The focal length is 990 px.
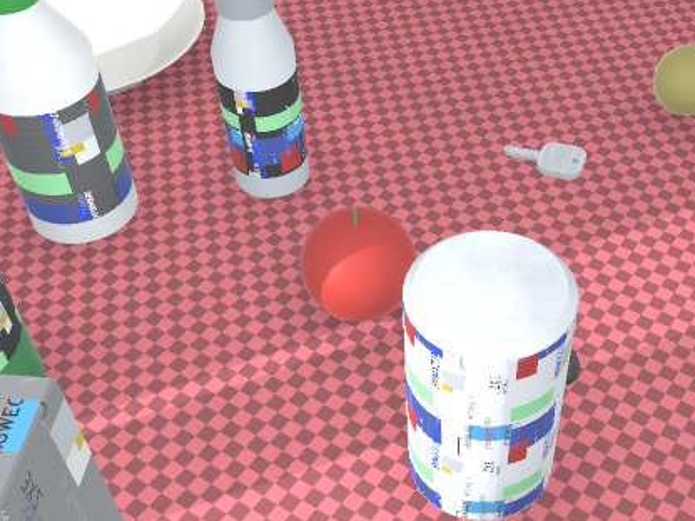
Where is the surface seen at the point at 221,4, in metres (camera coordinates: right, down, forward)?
(-0.063, -0.128, 0.517)

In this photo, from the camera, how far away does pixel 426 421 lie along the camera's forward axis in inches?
15.55

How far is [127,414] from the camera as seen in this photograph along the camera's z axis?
489mm

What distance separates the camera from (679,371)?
484 mm

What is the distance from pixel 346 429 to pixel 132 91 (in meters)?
0.311

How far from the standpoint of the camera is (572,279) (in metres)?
0.371

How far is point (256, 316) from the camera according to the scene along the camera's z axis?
0.529 metres

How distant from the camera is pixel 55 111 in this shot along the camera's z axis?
515 mm

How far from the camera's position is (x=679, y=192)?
0.575m

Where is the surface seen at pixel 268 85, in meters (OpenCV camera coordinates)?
(-0.041, -0.092, 0.540)

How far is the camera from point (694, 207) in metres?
0.565
